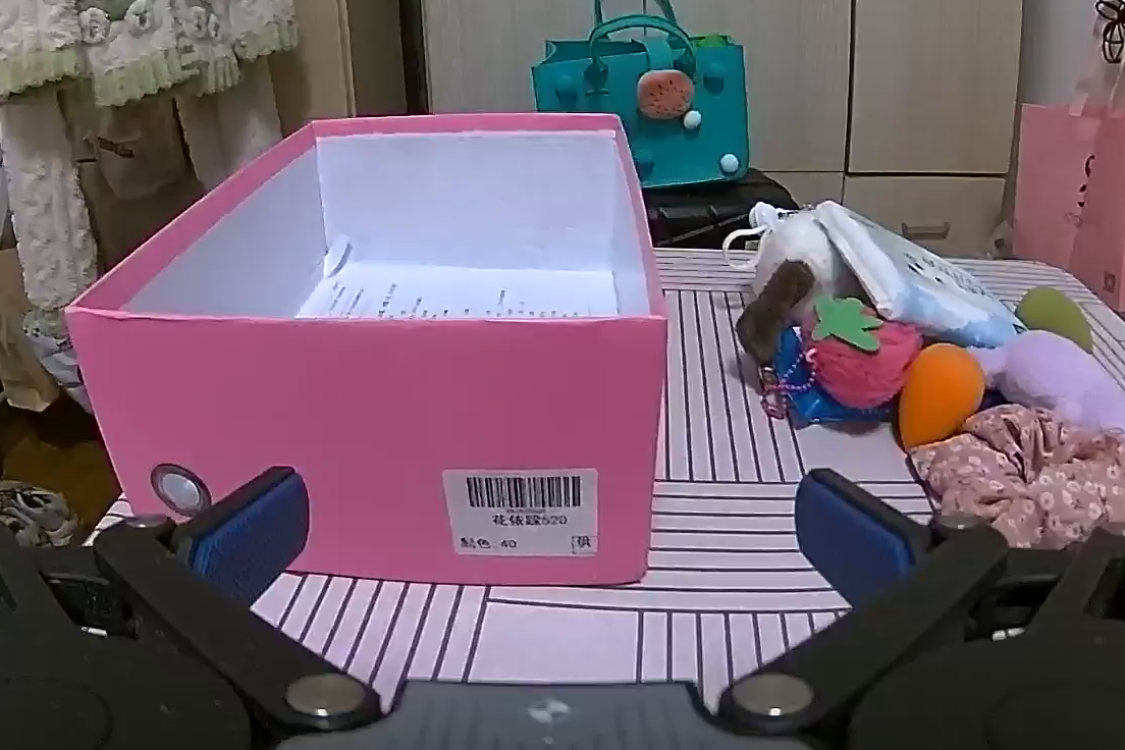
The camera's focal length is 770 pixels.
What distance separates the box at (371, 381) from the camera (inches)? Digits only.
9.0
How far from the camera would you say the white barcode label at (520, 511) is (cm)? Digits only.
24.6
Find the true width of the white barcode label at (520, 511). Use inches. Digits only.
2.0
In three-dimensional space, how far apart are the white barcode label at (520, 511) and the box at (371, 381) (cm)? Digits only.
6.6
